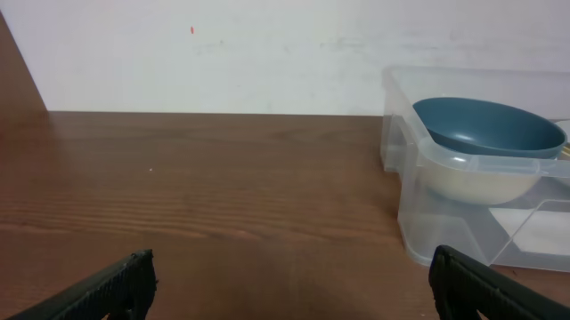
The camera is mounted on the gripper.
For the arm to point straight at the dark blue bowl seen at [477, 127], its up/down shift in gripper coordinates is 7.0 centimeters down.
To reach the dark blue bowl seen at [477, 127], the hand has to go right.
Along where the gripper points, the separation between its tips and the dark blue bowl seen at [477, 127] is 33.2 centimeters.
